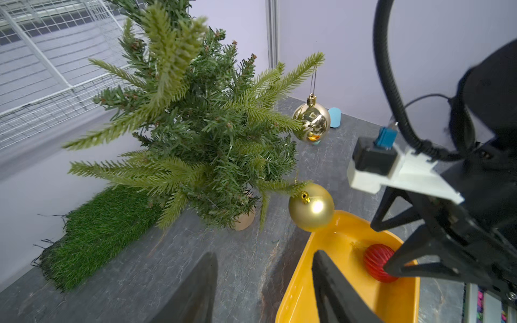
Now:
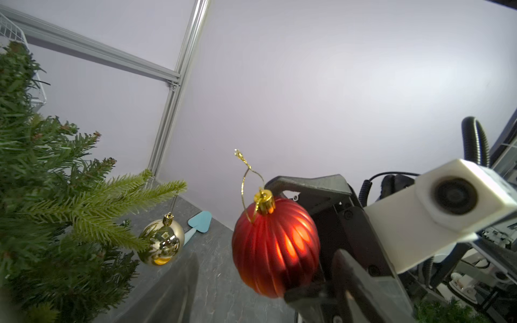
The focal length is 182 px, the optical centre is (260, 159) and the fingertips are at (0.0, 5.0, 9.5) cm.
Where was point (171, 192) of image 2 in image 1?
[309, 69]
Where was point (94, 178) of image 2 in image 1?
[248, 76]
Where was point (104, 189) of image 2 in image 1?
[256, 85]
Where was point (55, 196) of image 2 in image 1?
[232, 96]
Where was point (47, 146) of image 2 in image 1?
[214, 55]
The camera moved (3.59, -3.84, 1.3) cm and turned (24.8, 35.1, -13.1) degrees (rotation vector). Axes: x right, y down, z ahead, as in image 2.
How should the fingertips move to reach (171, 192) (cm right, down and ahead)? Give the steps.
Match in image 1: (309, 69)
Lens distortion: small, but non-square pixels can throw off triangulation
Depth ~ 22.7 cm
Right of the camera ~ -11.2 cm
Down from the camera ~ 3.9 cm
Offset = (right, down, depth) - fingertips = (-11.2, 3.9, 22.7) - (0.0, 5.0, 9.5) = (-11.2, -1.1, 13.2) cm
Would the fingertips close on that exact spot? no
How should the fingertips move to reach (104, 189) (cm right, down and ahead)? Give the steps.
Match in image 1: (256, 85)
Lens distortion: small
Without the rotation = (256, 85) rotated by (-24.8, -35.1, 13.1) degrees = (143, 150)
Disparity in x = 143 - 104 = 39 px
Pixels from centre = 143 - 260 = -117 px
Depth = (focal length * move right - pixels from centre * move ahead) / disparity = (182 * 3.59 - (-117) * 1.3) / 39 = (653.38 - (-152.1)) / 39 = 805.48 / 39 = 20.7 cm
Right of the camera ~ -17.9 cm
Down from the camera ~ 3.2 cm
Offset = (right, down, depth) - fingertips = (-17.9, 3.2, 20.7) - (0.0, 5.0, 9.5) = (-17.9, -1.8, 11.2) cm
Would the fingertips close on that exact spot? no
